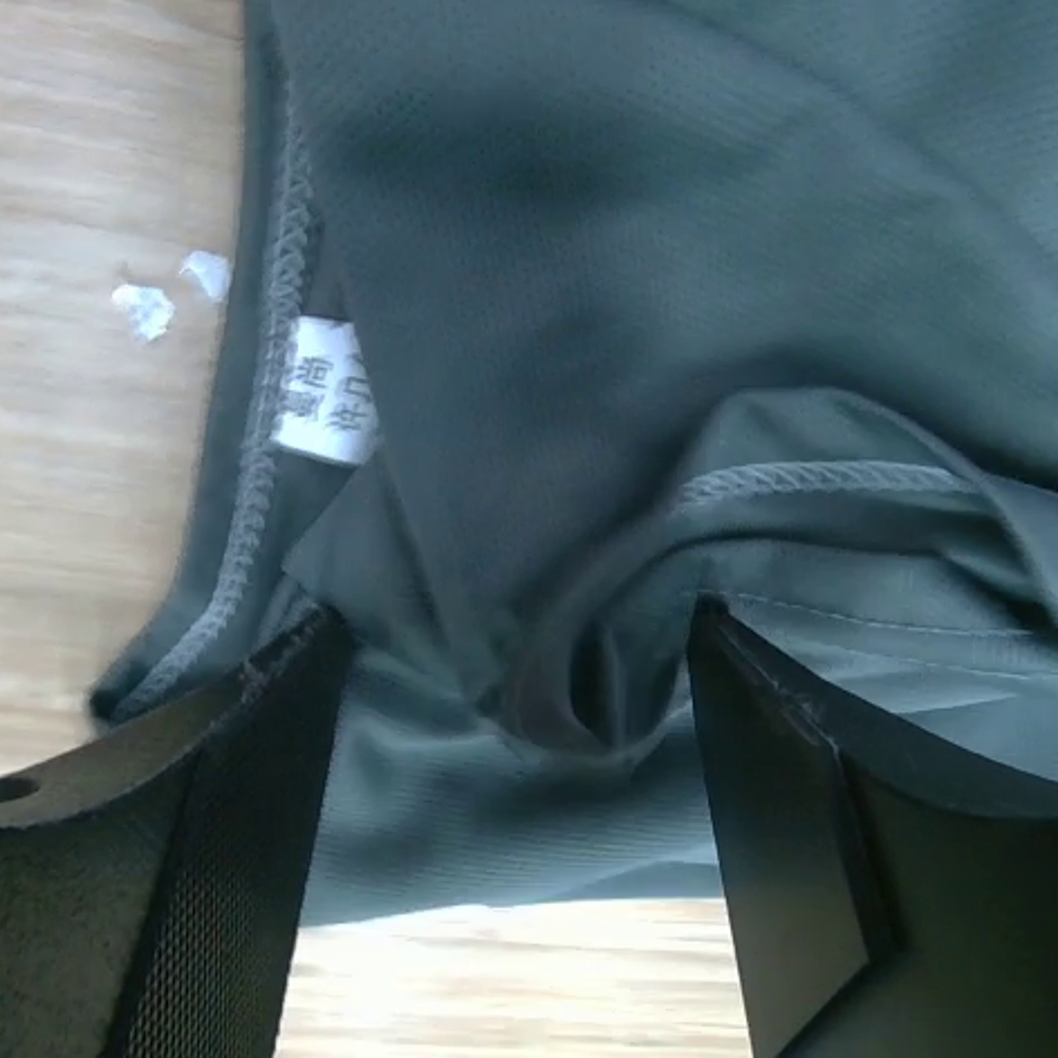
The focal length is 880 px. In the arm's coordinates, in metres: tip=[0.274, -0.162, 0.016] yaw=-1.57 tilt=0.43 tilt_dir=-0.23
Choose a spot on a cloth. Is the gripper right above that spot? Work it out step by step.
Cloth: pixel (826, 308)
Going straight down, the gripper lands at: (522, 632)
Error right in the image ≈ 0.046 m
Error up in the image ≈ 0.054 m
Image right, in the arm's axes = (cos(yaw), sin(yaw)) = (cos(-1.57), sin(-1.57)) = (0.001, -1.000)
Image up, in the arm's axes = (-sin(yaw), cos(yaw)) = (1.000, 0.001)
Move = error right * image right + error up * image up = 0.046 * (0.001, -1.000) + 0.054 * (1.000, 0.001) = (0.054, -0.046) m
Goal = tip + move = (0.274, -0.162) + (0.054, -0.046) = (0.328, -0.208) m
Length of the move = sqrt(0.054^2 + (-0.046)^2) = 0.071 m
Lined up (within 0.02 m)? 0.071 >= 0.02, so no
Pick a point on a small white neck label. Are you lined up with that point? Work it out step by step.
Small white neck label: pixel (328, 420)
Going straight down, the gripper lands at: (522, 632)
Error right in the image ≈ -0.029 m
Error up in the image ≈ 0.038 m
Image right, in the arm's axes = (cos(yaw), sin(yaw)) = (cos(-1.57), sin(-1.57)) = (0.001, -1.000)
Image up, in the arm's axes = (-sin(yaw), cos(yaw)) = (1.000, 0.001)
Move = error right * image right + error up * image up = -0.029 * (0.001, -1.000) + 0.038 * (1.000, 0.001) = (0.038, 0.029) m
Goal = tip + move = (0.274, -0.162) + (0.038, 0.029) = (0.312, -0.133) m
Length of the move = sqrt(0.038^2 + 0.029^2) = 0.048 m
Lined up (within 0.02 m)? 0.048 >= 0.02, so no
